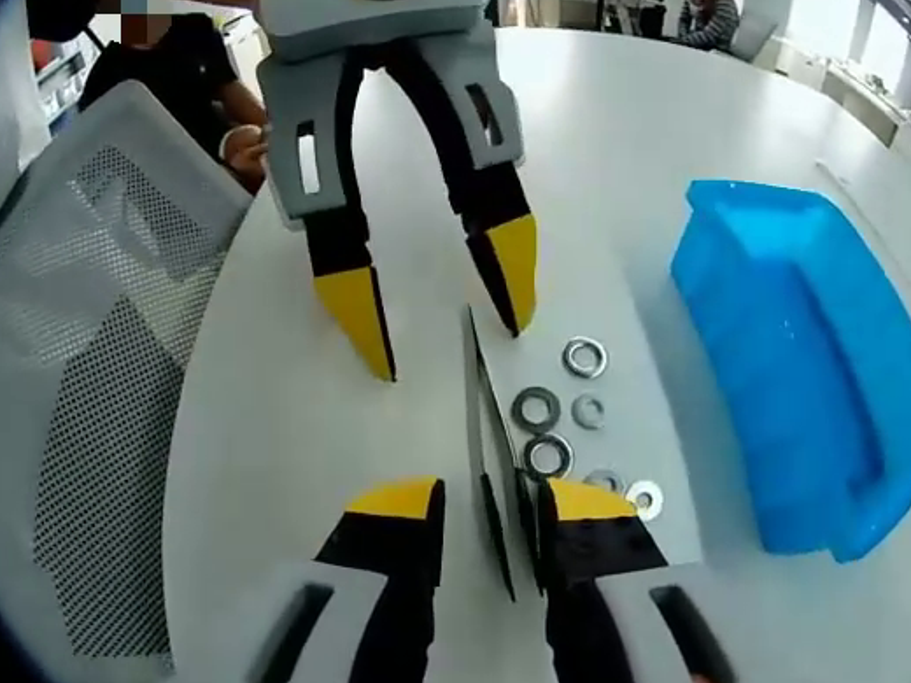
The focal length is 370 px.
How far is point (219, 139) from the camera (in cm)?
58.7
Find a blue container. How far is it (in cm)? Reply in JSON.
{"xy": [798, 366], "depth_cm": 9.3}
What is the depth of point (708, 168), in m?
0.243
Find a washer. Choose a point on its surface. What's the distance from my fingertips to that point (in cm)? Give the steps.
Where the fingertips would meet: pixel (505, 483), depth ≈ 12.5 cm
Washer: pixel (580, 342), depth ≈ 15.6 cm
Ahead = object depth - fingertip depth = 15.6 - 12.5 = 3.1 cm
Right of the fingertips ≈ 3.3 cm
Down from the fingertips ≈ -5.0 cm
Straight-line distance = sqrt(ahead^2 + right^2 + down^2) = sqrt(3.1^2 + 3.3^2 + (-5.0)^2) = 6.7 cm
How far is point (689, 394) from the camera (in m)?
0.141
